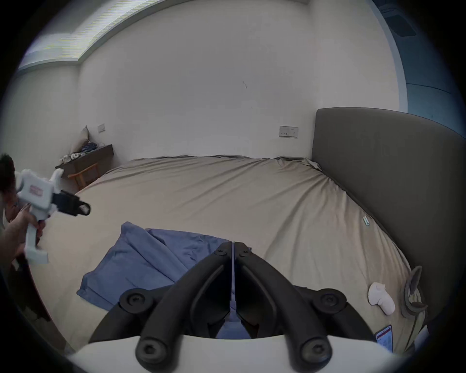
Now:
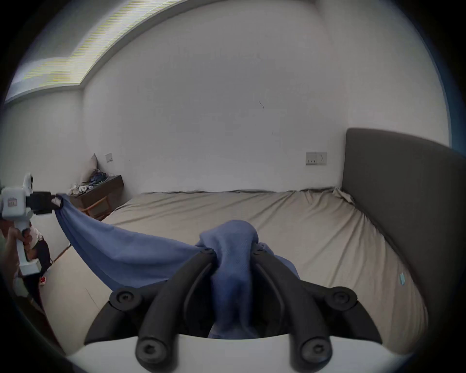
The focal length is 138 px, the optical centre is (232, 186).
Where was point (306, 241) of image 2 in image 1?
[274, 184]
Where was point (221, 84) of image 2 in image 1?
[212, 66]
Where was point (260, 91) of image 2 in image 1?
[244, 73]
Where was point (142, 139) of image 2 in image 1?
[137, 109]
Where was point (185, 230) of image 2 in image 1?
[173, 178]
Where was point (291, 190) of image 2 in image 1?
[265, 158]
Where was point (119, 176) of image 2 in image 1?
[110, 145]
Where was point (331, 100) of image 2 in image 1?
[305, 85]
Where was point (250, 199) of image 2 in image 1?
[229, 161]
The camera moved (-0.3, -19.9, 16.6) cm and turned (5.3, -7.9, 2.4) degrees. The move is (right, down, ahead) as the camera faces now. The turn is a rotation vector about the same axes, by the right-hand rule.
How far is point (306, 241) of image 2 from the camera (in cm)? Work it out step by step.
Match in image 1: (274, 184)
Lens distortion: too large to triangulate
Depth by eye ≈ 52.9 cm
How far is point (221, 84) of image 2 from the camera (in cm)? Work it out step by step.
Match in image 1: (212, 66)
Lens distortion: too large to triangulate
Depth by eye ≈ 81.4 cm
